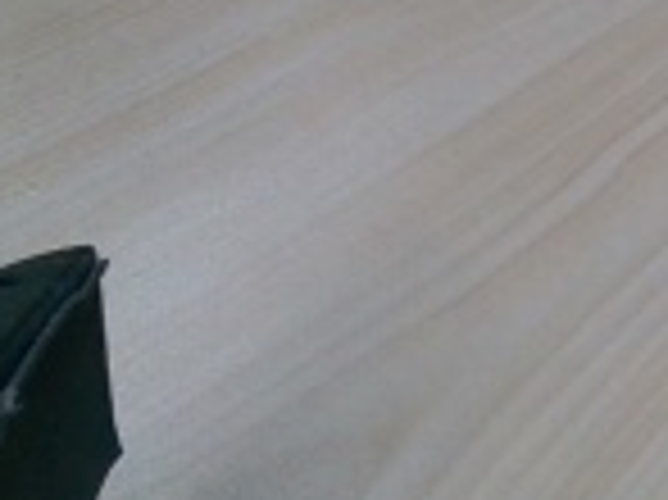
Could you estimate how far the surface at <420, 2> is from the camera, in cm? Round it. Number only. Answer: 21
Tell me which of the surface at <15, 193> and the surface at <215, 38> sits nearer to the lens. Answer: surface at <15, 193>
depth from camera for the surface at <415, 325>
Measure in cm. Round it. Number only. Answer: 17
Report the point-to-point distance between the surface at <343, 25> and the surface at <202, 34>. Measure in cm. Round it. Number only. Answer: 3
What's the depth of the surface at <343, 25> in this frame, in cm? Round it. Number only. Answer: 21
